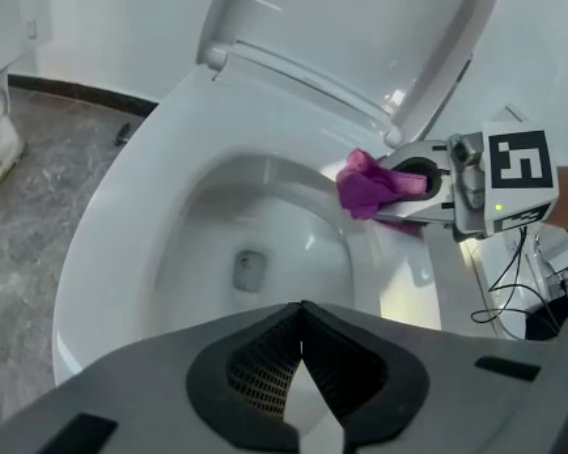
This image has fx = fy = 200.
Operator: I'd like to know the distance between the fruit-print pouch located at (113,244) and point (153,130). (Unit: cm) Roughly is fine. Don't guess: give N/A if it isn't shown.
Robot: N/A
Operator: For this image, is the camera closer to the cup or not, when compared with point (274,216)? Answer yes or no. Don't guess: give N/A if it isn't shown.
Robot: N/A
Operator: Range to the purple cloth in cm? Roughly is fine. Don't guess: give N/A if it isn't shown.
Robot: 19
